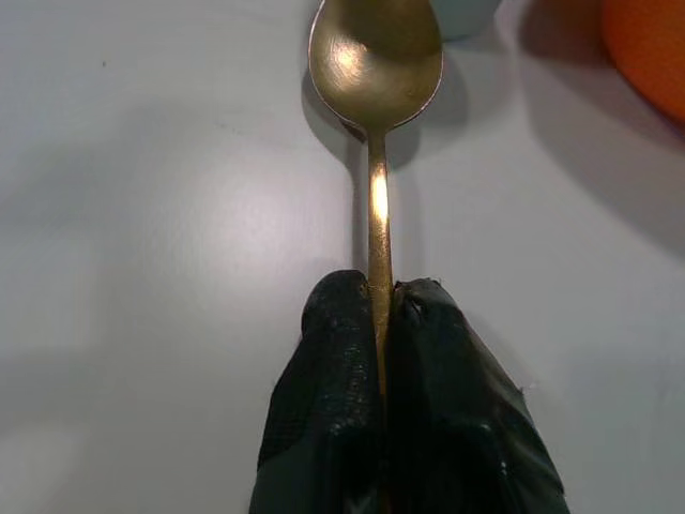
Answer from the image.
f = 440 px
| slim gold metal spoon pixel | x=376, y=63 |
